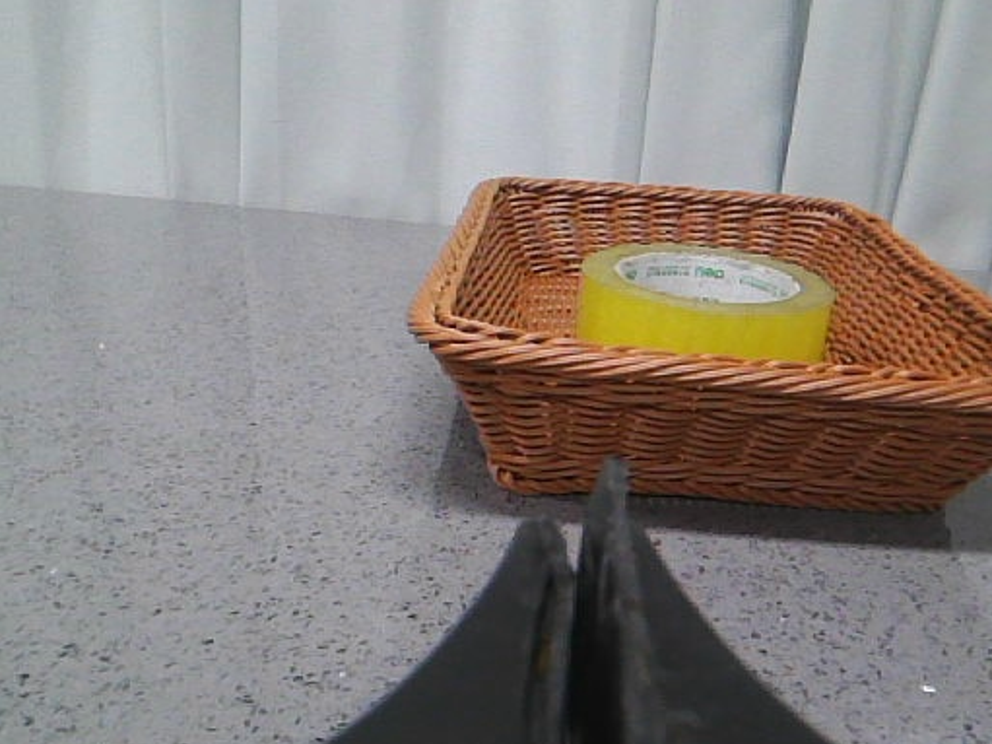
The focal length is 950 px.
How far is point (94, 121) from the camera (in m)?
0.74
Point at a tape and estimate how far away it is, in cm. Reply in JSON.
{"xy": [668, 298], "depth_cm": 38.1}
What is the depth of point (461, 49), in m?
0.73
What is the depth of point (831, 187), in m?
0.77
